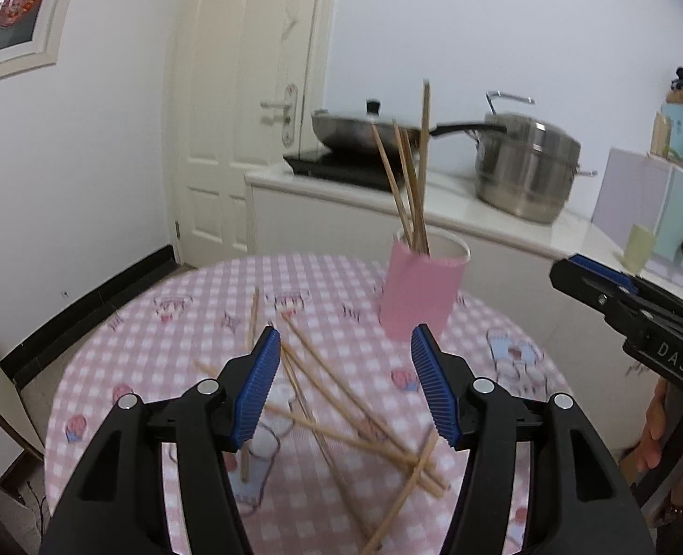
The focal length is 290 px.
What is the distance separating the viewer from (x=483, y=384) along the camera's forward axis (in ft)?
0.247

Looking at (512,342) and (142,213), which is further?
(142,213)

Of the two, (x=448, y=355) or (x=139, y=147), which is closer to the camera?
(x=448, y=355)

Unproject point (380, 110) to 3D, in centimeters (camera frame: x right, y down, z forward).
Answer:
(13.1, -56.3, 86.0)

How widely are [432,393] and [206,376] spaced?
22.6 centimetres

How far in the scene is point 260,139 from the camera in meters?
1.066

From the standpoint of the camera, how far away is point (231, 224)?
4.402 feet

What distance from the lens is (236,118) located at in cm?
105.5

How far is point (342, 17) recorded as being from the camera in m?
0.717

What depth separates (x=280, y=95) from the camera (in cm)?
94.3

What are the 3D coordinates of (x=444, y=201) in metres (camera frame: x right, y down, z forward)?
(0.226, -0.165, 0.592)

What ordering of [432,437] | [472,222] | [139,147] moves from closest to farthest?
[432,437] < [472,222] < [139,147]

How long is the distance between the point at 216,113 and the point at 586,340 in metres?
1.570

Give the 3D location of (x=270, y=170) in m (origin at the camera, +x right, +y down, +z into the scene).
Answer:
(-0.174, -0.257, 0.653)

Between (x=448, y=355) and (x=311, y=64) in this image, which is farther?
(x=311, y=64)

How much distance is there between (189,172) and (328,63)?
90.7 cm

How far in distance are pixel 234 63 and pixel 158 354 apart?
48.47 inches

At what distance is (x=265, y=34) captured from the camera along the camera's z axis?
82.4 cm

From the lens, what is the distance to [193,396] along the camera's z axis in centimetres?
7.1

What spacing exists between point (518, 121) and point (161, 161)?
5.452 ft

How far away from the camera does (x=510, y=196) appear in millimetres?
560

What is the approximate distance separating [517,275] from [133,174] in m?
1.685

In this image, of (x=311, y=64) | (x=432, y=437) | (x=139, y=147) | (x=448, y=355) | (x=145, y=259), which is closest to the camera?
(x=448, y=355)
